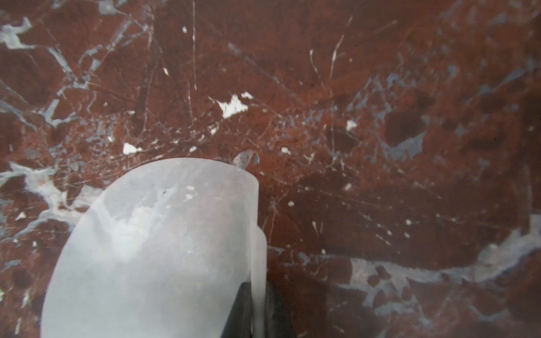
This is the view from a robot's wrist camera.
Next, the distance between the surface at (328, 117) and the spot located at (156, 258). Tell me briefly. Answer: Straight line: 9.8 centimeters.
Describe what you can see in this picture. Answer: A translucent whitish piece with a rounded edge is at the lower left, with a dark gripper tip at the bottom, above a reddish-brown marbled surface with pale veins and specks.
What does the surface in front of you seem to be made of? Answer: It looks like reddish-brown marble or a marble-patterned stone with pale veins.
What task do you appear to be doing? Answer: Handling a thin, whitish rounded piece
